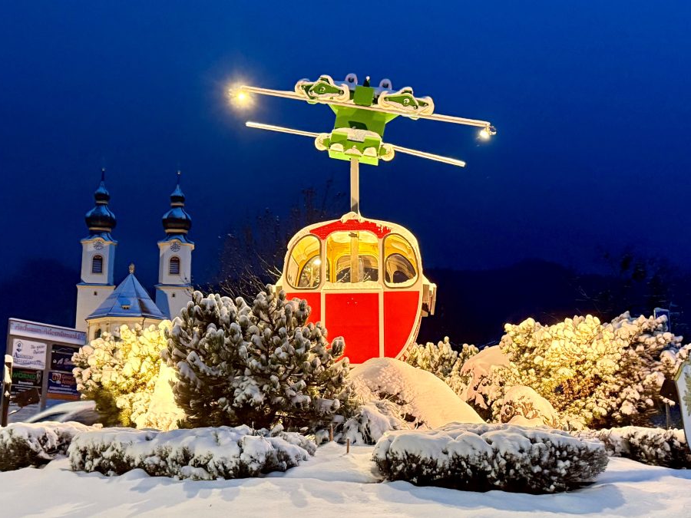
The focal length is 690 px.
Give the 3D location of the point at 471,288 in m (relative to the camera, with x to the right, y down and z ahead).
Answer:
(9.67, 2.29, 53.27)

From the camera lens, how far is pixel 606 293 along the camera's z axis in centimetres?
3612

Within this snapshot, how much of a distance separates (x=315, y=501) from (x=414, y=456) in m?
0.93

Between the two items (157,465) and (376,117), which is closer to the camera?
(157,465)

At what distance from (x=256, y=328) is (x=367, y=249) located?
16.9ft

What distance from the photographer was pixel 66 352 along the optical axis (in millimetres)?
22385

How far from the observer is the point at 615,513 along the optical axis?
17.4ft

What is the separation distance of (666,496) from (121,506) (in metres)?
4.50

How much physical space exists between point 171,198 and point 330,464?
68.0m

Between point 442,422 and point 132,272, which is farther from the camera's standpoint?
point 132,272

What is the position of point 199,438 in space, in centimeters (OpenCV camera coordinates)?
(-134, 165, 632)

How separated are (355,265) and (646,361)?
513 cm

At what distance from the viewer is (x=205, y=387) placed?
313 inches

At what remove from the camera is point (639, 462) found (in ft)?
25.6

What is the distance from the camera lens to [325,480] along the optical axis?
6.04 m

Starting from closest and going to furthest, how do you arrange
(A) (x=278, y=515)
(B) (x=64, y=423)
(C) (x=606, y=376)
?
(A) (x=278, y=515), (B) (x=64, y=423), (C) (x=606, y=376)

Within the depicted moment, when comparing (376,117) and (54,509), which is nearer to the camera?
(54,509)

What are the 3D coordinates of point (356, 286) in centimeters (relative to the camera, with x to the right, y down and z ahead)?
(19, 47, 1181)

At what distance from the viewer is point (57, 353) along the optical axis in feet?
74.6

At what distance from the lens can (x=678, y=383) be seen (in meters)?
7.18

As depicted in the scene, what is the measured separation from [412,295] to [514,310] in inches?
1592

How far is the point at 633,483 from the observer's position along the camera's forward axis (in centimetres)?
645

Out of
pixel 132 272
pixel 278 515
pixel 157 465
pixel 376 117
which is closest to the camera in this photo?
pixel 278 515
